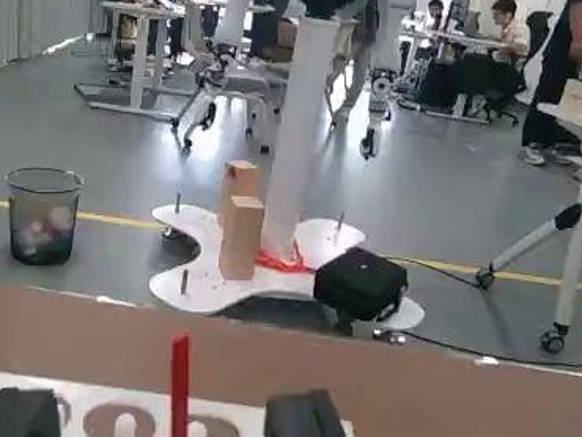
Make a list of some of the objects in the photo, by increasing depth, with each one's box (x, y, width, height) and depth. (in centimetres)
- black bag: [315, 248, 94, 73]; 176.4 cm
- wooden block: [219, 196, 45, 84]; 183.1 cm
- black mesh trash bin: [6, 168, 77, 98]; 202.0 cm
- wooden block: [219, 160, 41, 63]; 217.7 cm
- white desk: [74, 0, 116, 123]; 495.4 cm
- white desk: [411, 30, 94, 96]; 632.6 cm
- black bag: [415, 61, 44, 49]; 638.3 cm

